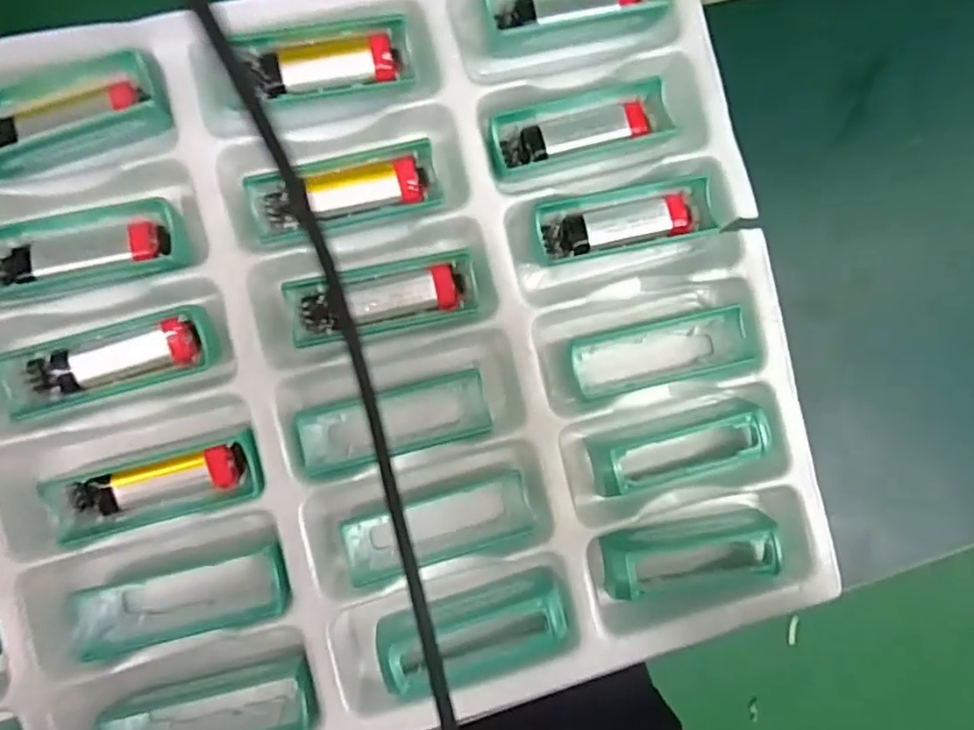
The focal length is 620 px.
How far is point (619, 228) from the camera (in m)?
0.276
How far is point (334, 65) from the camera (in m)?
0.265
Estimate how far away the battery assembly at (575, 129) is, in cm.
28.0
